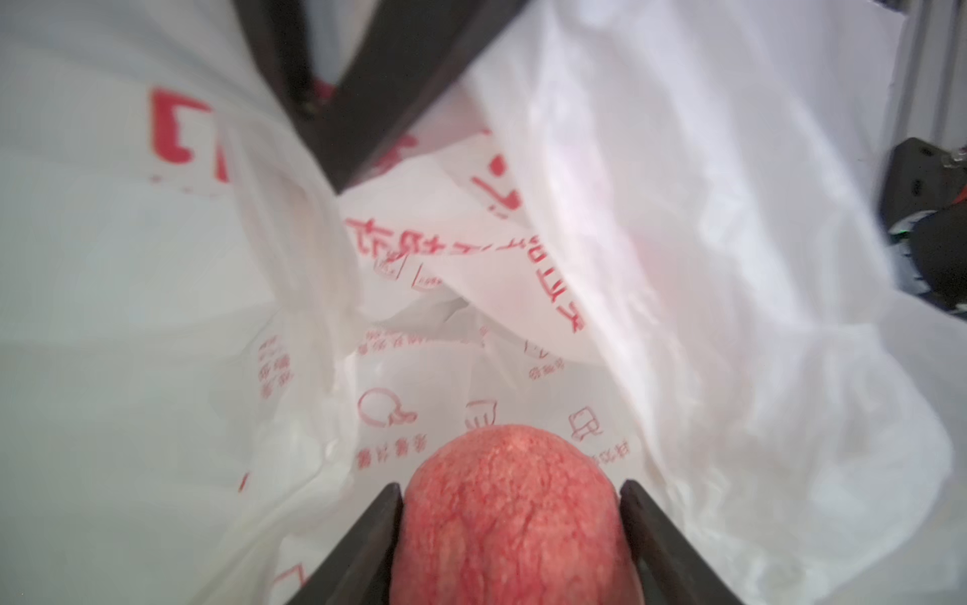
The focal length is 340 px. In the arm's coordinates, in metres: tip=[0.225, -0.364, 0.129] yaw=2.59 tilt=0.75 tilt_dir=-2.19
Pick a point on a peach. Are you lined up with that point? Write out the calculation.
Peach: pixel (510, 523)
Where the gripper would land if lowered straight down: (500, 496)
Offset right in the picture ≈ 0.001 m
Offset up in the picture ≈ 0.001 m
Picture right, in the arm's axes = (cos(yaw), sin(yaw)) = (cos(2.59), sin(2.59)) = (-0.852, 0.524)
Picture up, in the arm's axes = (-sin(yaw), cos(yaw)) = (-0.524, -0.852)
Move = offset right × picture right + offset up × picture up = 0.001 × (-0.852, 0.524) + 0.001 × (-0.524, -0.852) = (-0.001, 0.000) m
Target = tip + move = (0.225, -0.364) + (-0.001, 0.000) = (0.224, -0.364) m
Length of the move = √((-0.001)² + 0.000²) = 0.001 m
Lined up (within 0.02 m)? 0.001 < 0.02, so yes
